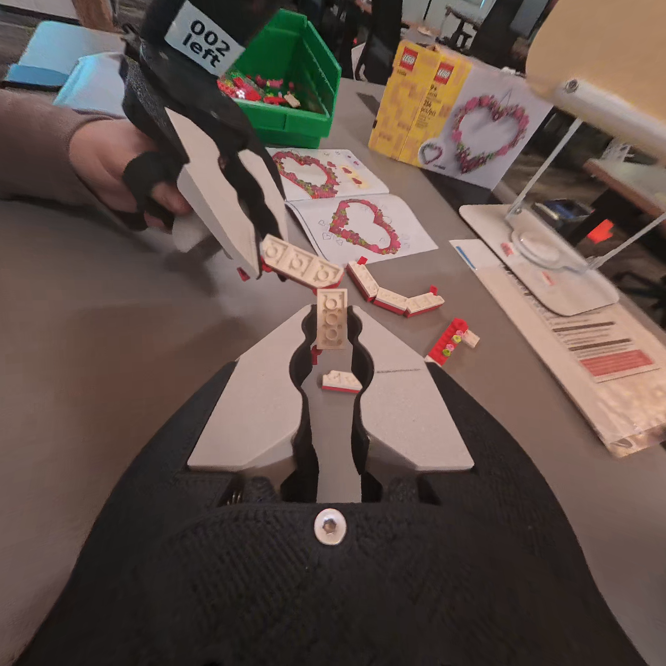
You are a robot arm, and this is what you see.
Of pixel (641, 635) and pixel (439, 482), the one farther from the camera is pixel (641, 635).
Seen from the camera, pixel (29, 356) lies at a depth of 0.19 meters.
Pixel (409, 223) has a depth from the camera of 0.38 meters.
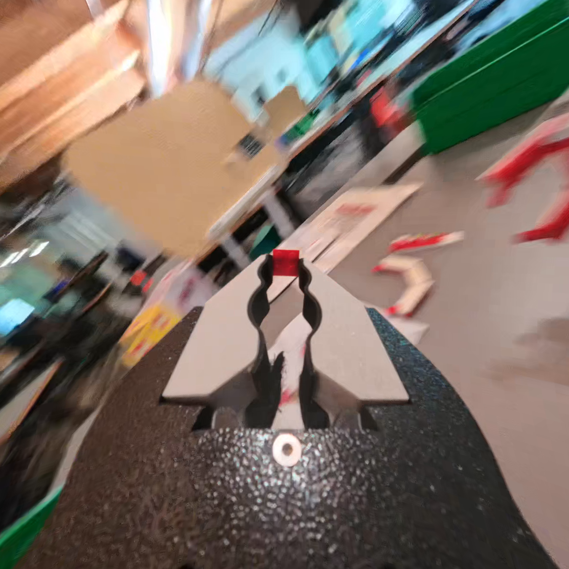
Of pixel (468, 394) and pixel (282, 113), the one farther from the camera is pixel (282, 113).
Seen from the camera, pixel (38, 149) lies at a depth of 4.70 meters.
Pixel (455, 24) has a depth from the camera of 3.19 meters.
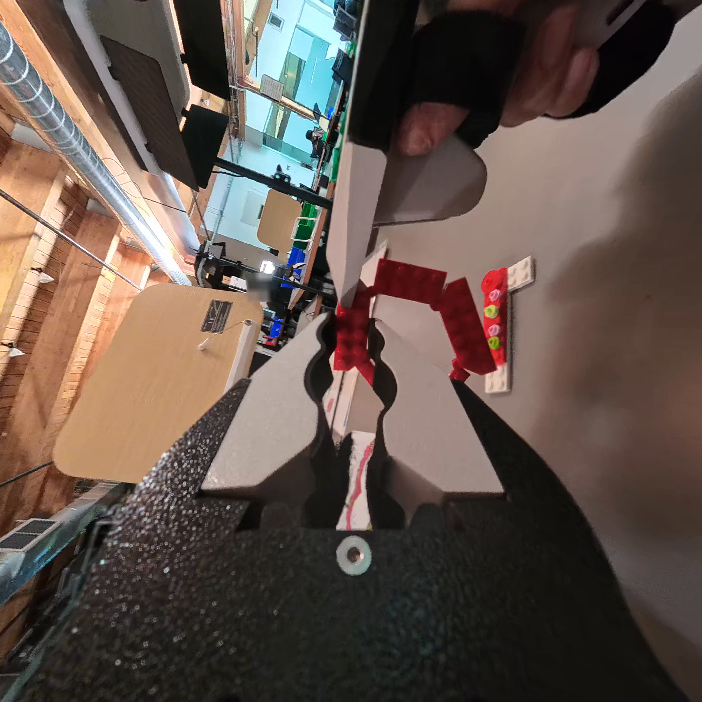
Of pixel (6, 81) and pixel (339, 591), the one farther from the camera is pixel (6, 81).
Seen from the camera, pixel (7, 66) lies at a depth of 1.67 meters.
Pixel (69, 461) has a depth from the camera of 0.41 meters.
